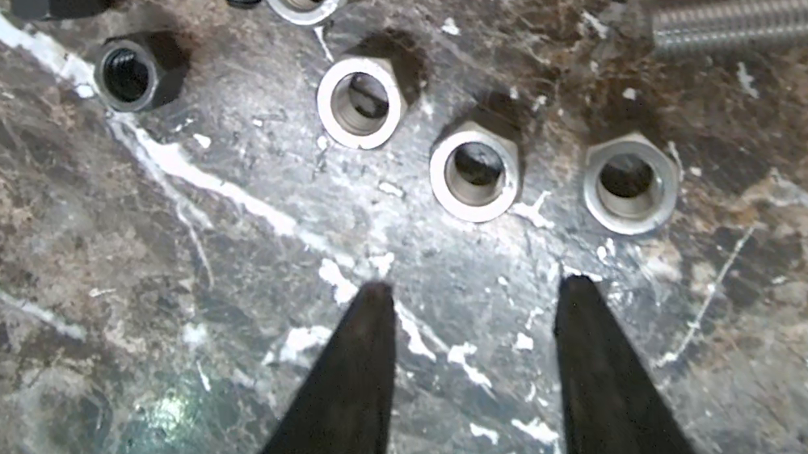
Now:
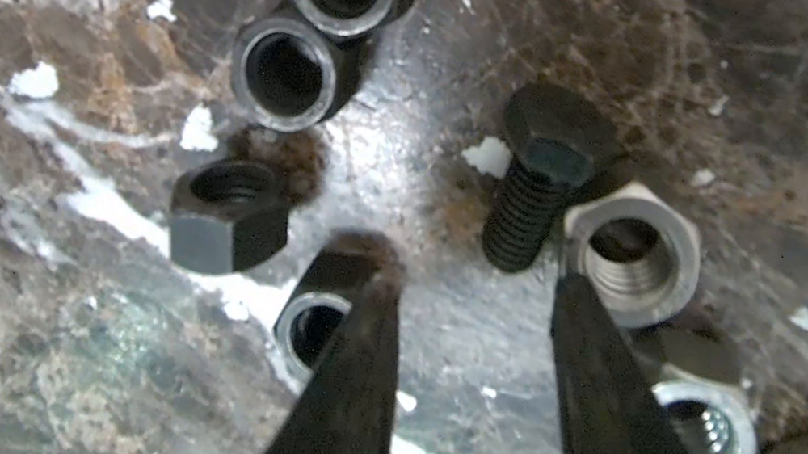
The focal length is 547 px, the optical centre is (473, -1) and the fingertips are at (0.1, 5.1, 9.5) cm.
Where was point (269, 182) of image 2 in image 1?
out of view
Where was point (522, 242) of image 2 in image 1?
out of view
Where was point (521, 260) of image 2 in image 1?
out of view
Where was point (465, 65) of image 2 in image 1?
out of view
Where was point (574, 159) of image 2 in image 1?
out of view
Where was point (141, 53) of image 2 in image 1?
out of view
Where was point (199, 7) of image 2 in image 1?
out of view
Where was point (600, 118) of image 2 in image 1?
out of view
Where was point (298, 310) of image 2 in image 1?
[106, 56]
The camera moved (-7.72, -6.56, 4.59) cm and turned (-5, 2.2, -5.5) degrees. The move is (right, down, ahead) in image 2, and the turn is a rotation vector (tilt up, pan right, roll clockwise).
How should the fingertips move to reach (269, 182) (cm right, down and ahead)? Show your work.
Match in image 1: out of view, so can't triangulate
Depth ≈ 10.9 cm
Right of the camera ≈ -4.1 cm
Down from the camera ≈ 3.4 cm
Offset = (right, down, depth) - fingertips = (-4.1, 3.4, 10.9) - (0.1, 5.1, 9.5) = (-4.2, -1.7, 1.4) cm
If I closed now, would that point be between the fingertips? no
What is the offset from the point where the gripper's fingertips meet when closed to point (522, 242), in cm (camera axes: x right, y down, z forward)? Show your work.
Match in image 1: out of view, so can't triangulate
Depth ≈ 10.0 cm
Right of the camera ≈ 0.9 cm
Down from the camera ≈ 4.1 cm
Offset = (right, down, depth) - fingertips = (0.9, 4.1, 10.0) - (0.1, 5.1, 9.5) = (0.8, -1.0, 0.5) cm
If I closed now, would that point be between the fingertips? maybe
